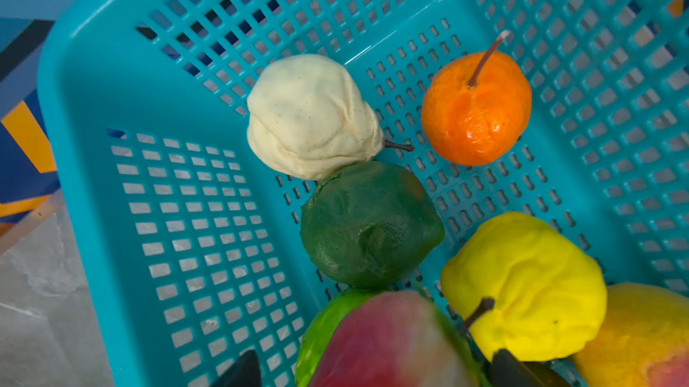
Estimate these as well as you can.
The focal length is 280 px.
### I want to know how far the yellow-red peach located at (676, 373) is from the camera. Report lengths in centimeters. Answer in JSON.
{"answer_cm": 11.1}

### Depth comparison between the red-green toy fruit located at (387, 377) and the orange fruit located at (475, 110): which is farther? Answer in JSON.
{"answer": "orange fruit"}

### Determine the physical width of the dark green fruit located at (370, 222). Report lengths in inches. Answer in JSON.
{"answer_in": 2.8}

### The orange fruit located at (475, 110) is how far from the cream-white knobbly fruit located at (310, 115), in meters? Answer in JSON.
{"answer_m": 0.088}

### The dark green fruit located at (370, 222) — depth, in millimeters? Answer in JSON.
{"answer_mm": 133}

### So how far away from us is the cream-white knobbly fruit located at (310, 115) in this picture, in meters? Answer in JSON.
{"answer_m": 0.148}

